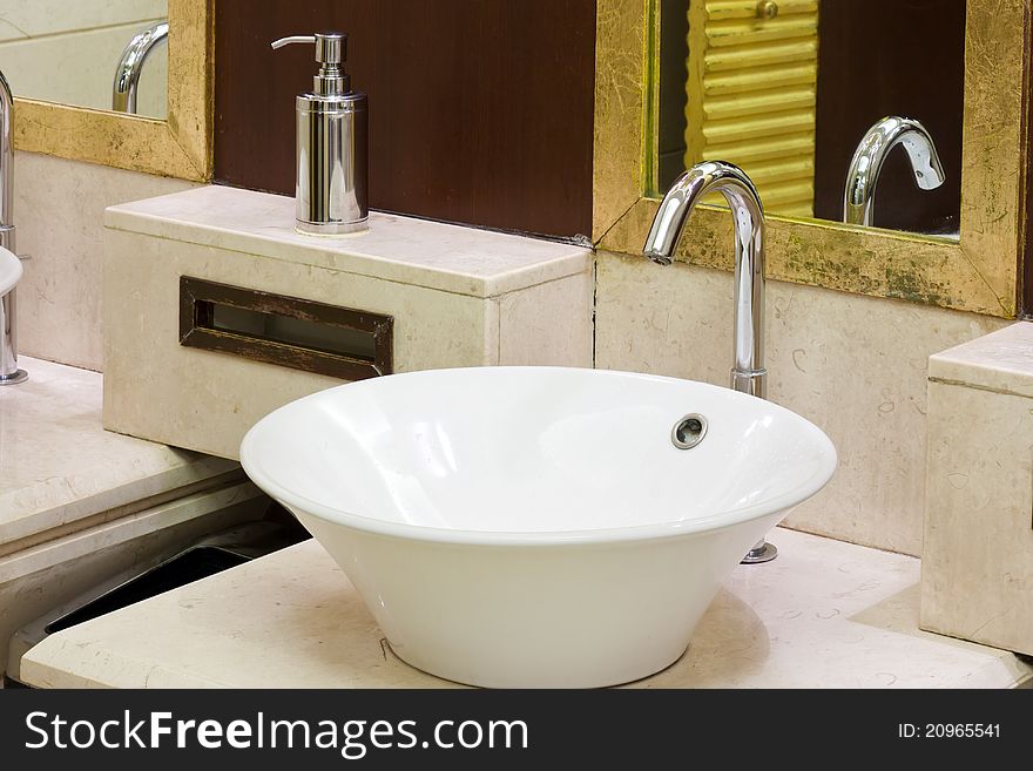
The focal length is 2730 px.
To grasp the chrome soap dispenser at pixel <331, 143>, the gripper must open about six centimetres.
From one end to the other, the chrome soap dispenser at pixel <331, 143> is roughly seventeen centimetres.
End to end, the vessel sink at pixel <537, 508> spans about forty-two centimetres.
